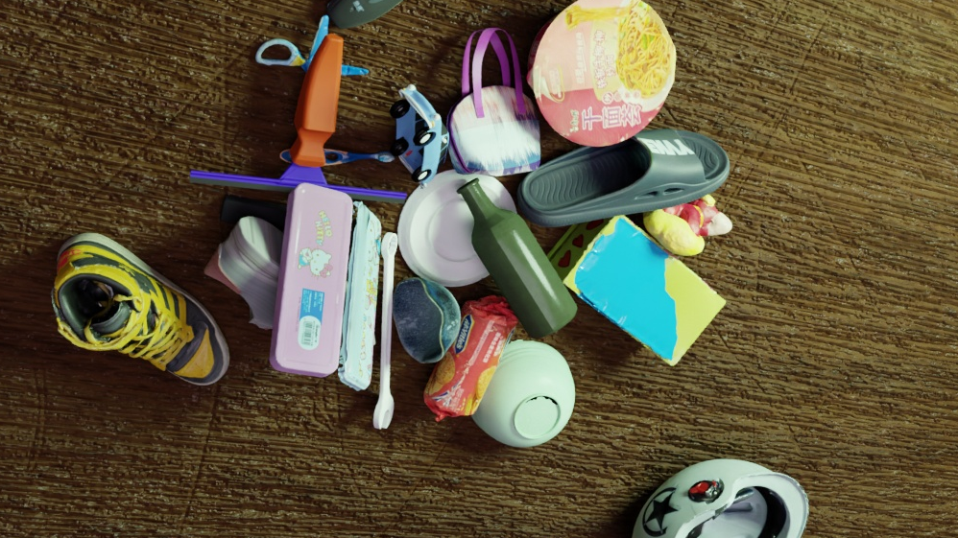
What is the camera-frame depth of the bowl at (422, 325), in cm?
109.4
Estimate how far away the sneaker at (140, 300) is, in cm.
98.0
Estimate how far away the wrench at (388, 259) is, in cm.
109.9
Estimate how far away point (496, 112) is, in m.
1.004
